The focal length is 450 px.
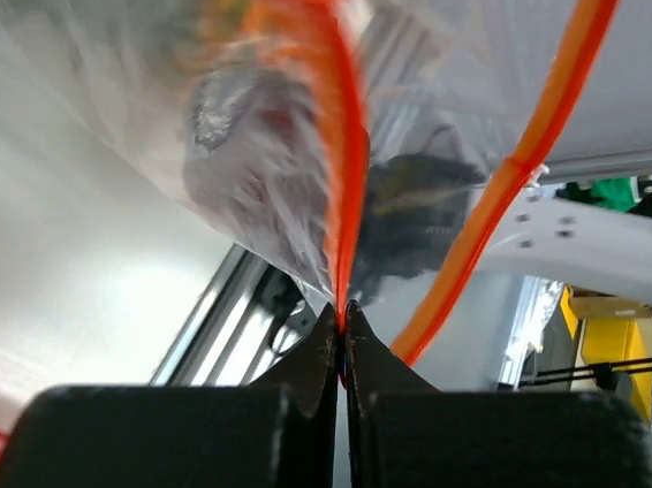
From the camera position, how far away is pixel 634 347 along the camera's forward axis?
3.72 m

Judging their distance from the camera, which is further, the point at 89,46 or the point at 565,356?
the point at 565,356

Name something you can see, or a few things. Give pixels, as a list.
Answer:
- zipper [342,149]

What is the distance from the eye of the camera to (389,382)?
0.267 ft

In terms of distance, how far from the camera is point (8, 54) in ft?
0.82

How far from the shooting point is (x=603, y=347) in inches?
147.72

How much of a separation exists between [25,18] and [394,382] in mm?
287

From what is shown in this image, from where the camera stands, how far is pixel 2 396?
24.5cm

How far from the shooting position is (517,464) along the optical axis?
3.0cm

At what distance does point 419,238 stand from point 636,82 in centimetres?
40.1

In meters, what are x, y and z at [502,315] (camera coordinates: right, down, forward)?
(0.300, 0.121, 0.748)

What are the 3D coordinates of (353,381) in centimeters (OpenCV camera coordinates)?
(0.5, 2.6, 8.5)

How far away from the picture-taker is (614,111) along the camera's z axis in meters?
0.54

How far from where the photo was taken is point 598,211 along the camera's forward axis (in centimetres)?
29.1

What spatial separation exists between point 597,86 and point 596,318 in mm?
4049

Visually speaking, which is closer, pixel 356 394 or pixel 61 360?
pixel 356 394

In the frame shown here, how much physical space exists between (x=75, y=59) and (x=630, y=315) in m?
4.49

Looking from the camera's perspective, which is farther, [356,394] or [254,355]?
[254,355]
